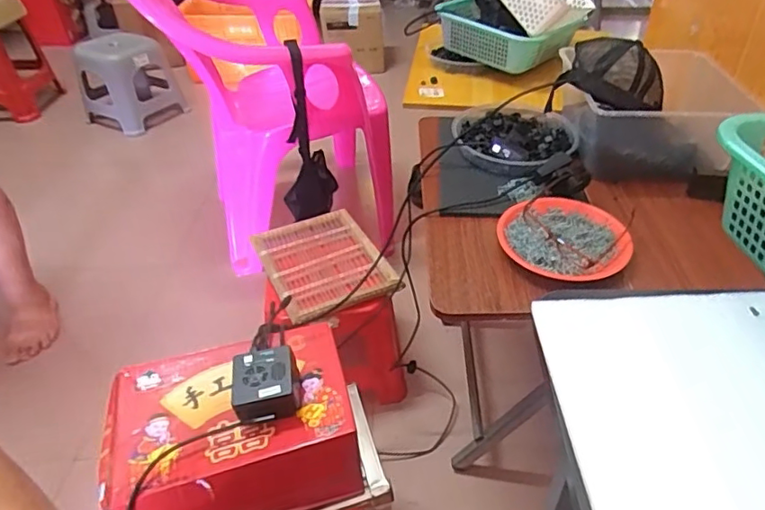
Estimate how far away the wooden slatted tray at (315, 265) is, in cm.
117.4
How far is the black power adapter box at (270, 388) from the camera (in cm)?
70.1
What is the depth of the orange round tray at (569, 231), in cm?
84.8
